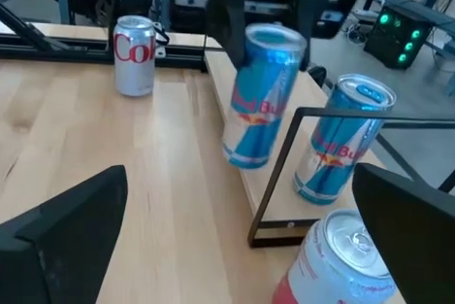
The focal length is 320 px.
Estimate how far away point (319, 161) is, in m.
0.310
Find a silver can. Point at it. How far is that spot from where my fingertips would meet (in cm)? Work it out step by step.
Where the fingertips would meet: pixel (237, 182), depth ≈ 10.9 cm
Silver can: pixel (135, 32), depth ≈ 47.4 cm
Ahead = object depth − fingertip depth = 47.4 − 10.9 = 36.5 cm
Right of the fingertips ≈ -11.8 cm
Down from the fingertips ≈ -16.1 cm
Total distance = √(ahead² + right² + down²) = √(36.5² + (-11.8)² + (-16.1)²) = 41.6 cm
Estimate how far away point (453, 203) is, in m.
0.076
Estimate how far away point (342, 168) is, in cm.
30.6
